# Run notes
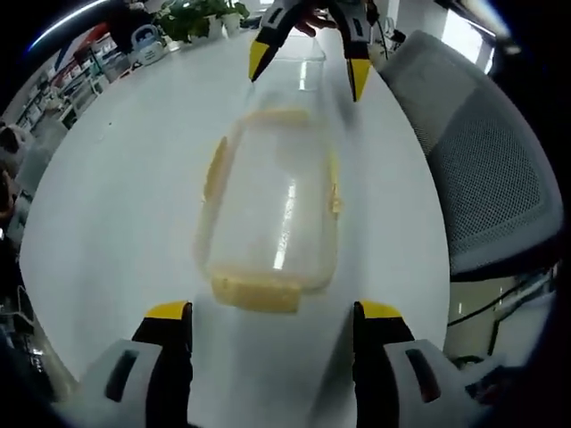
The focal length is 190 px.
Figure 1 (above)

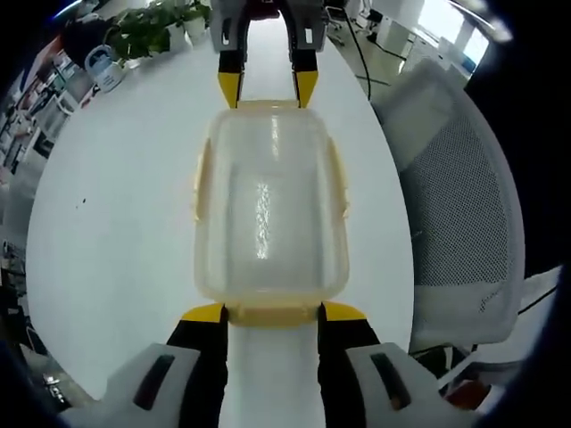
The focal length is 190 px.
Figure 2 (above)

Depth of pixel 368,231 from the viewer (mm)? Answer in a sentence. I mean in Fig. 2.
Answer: It's 225 millimeters away.
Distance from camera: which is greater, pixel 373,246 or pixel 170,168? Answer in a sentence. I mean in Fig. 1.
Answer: Pixel 170,168, it's more distant.
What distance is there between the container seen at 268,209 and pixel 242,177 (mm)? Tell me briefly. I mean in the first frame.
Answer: Around 43 millimeters.
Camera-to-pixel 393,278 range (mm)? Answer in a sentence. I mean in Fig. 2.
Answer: It's roughly 206 millimeters from the lens.
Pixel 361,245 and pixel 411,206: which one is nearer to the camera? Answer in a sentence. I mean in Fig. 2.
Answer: Pixel 361,245 is closer.
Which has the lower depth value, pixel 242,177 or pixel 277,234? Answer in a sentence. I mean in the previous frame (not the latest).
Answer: That would be pixel 277,234.
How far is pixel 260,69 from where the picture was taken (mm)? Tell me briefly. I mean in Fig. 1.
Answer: 166 millimeters from the camera.
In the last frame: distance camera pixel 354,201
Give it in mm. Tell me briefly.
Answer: Close to 236 millimeters.
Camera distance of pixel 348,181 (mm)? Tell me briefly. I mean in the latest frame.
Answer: Close to 245 millimeters.
